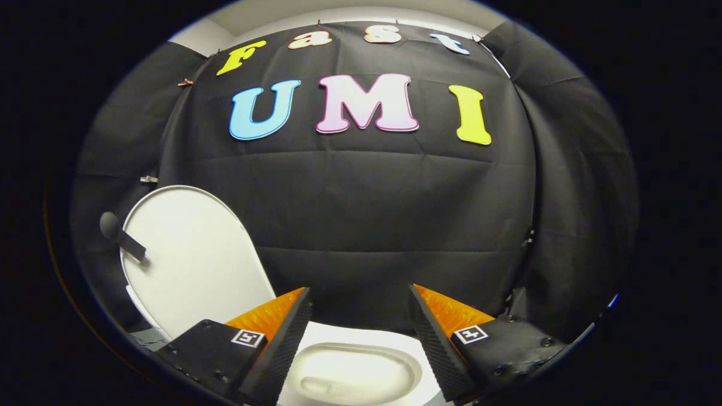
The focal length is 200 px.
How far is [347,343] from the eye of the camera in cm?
33.7

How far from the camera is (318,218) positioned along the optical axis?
66.1 cm

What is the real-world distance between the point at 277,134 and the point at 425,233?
691 millimetres

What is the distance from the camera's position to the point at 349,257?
654 mm

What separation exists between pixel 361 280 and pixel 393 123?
2.155 ft

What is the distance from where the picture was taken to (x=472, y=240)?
2.087ft

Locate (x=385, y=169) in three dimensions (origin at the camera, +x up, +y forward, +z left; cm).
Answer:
(13.0, 65.6, -8.4)

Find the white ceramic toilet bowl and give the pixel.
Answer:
(354,371)

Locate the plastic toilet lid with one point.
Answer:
[196, 258]

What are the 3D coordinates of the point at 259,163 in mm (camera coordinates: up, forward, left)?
(176, 665, 388)

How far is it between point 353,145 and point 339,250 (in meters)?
0.423

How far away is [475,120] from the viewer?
626 mm

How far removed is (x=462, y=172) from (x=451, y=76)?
52.5 centimetres

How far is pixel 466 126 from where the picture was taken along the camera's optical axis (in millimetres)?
632

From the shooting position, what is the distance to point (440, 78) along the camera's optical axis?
24.50 inches

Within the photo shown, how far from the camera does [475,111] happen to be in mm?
622
